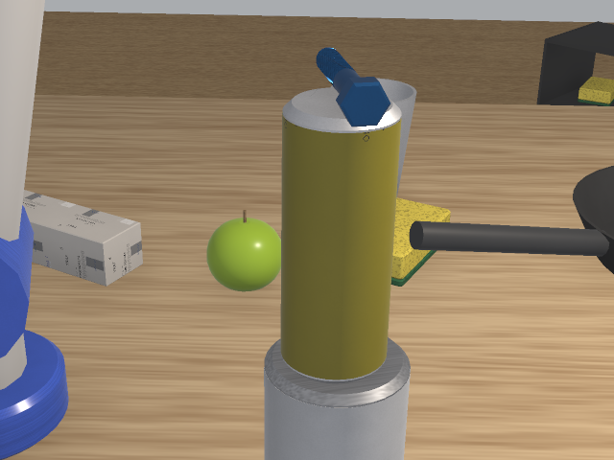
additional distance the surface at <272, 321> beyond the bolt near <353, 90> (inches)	13
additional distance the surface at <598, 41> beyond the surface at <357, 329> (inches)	62
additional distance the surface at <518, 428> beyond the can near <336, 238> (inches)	7
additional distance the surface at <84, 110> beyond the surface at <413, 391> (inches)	21
